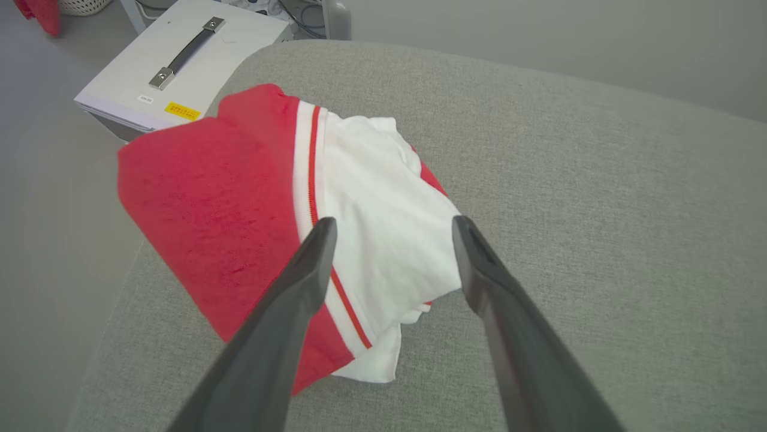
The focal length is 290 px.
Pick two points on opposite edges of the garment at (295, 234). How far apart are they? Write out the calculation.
Actual size ≈ 14.4 cm
Edges: (198, 307), (412, 149)
Size in pixels = √((412 − 198)² + (307 − 149)²) = 266 px
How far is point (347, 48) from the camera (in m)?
0.320
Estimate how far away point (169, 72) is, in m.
0.517
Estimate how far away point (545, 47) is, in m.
0.481
